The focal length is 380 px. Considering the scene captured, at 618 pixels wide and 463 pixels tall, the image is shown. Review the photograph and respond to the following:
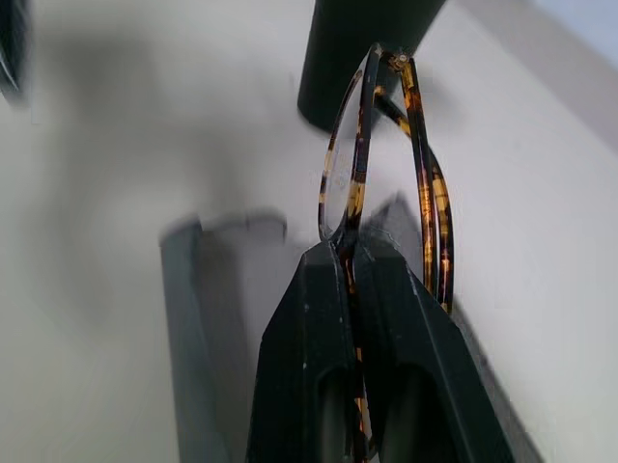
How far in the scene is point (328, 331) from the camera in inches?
2.41

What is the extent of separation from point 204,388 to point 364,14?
0.191 meters

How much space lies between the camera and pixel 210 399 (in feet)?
0.469

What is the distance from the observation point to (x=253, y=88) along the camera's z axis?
10.73 inches

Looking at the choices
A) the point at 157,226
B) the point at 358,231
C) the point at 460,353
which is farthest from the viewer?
the point at 157,226

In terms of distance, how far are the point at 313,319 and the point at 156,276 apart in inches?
4.92

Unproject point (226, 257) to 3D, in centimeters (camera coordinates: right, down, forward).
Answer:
(-3.8, 1.3, 18.3)

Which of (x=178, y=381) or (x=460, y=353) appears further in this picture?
(x=178, y=381)

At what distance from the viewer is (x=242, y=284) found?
0.579 ft

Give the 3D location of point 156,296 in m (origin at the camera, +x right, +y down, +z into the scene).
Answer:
(-0.063, 0.029, 0.163)

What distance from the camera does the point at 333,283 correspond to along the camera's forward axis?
0.071 metres

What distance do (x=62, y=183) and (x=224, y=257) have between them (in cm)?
8.8

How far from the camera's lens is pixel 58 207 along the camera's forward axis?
7.01 inches

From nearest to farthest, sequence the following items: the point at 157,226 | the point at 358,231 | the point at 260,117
1. the point at 358,231
2. the point at 157,226
3. the point at 260,117

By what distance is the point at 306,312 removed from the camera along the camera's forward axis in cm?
6.5

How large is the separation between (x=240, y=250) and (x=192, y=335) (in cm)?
4.8

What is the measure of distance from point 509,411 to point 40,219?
8.90 inches

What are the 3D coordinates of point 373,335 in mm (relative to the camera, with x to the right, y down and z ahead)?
(12, 18, 65)

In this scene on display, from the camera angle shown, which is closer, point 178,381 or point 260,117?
point 178,381

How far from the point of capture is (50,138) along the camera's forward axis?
7.91 inches

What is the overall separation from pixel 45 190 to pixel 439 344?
19.3 centimetres

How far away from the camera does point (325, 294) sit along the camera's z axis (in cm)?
6.8

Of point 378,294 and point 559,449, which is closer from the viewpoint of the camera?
point 378,294
